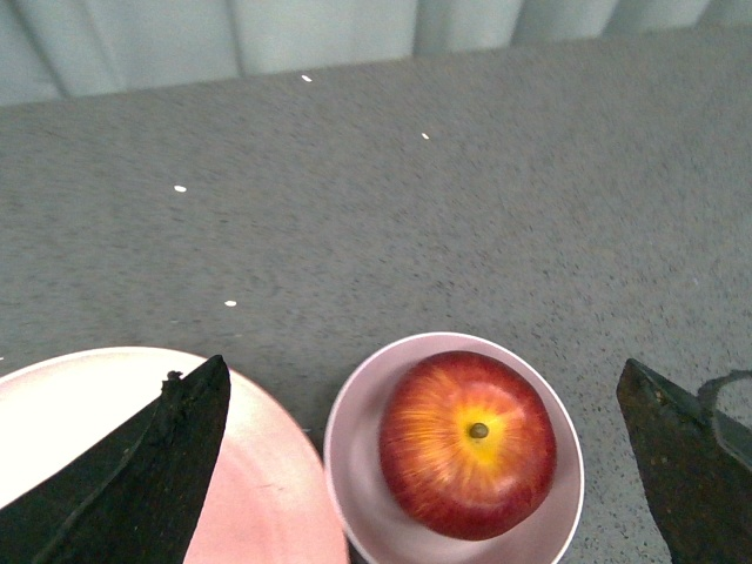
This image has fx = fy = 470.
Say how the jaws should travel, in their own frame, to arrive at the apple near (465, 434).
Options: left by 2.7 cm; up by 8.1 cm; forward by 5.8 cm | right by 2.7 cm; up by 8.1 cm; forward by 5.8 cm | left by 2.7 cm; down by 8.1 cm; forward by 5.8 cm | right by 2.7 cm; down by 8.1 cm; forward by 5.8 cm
right by 2.7 cm; down by 8.1 cm; forward by 5.8 cm
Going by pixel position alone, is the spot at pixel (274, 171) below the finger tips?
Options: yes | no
no
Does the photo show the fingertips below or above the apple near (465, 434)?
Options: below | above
above
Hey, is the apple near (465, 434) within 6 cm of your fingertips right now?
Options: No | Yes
No
